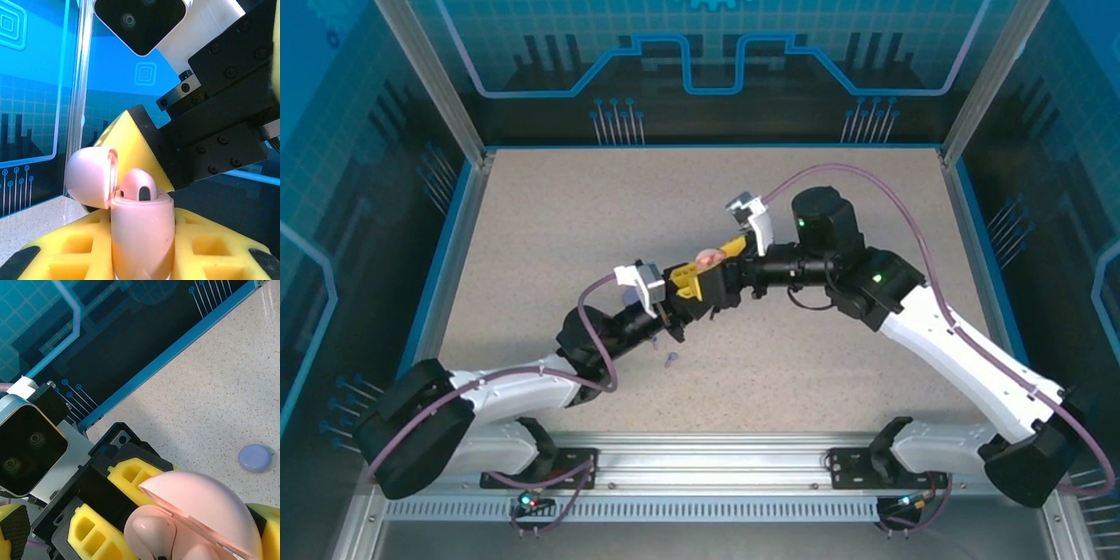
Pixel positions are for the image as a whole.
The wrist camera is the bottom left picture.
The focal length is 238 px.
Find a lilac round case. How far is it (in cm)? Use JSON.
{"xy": [255, 458], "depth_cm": 38.6}
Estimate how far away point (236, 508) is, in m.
0.07
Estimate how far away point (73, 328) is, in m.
0.62
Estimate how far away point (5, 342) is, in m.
0.58
